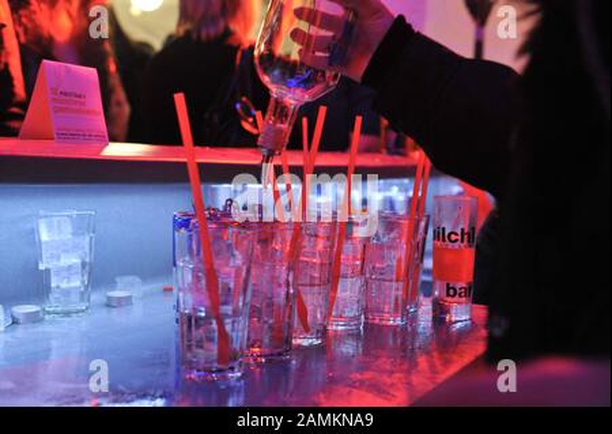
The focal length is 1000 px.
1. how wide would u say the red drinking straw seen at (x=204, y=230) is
7mm
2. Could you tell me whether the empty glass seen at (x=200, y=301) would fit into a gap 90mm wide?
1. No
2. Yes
2
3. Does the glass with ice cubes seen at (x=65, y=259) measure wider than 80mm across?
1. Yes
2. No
2
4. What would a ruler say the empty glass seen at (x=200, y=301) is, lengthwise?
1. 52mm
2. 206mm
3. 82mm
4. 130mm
4
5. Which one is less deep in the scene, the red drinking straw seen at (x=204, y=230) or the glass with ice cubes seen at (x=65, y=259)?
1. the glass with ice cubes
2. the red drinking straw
2
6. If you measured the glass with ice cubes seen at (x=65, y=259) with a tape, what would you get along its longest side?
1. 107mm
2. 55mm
1
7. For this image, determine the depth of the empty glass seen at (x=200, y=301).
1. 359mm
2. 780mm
2
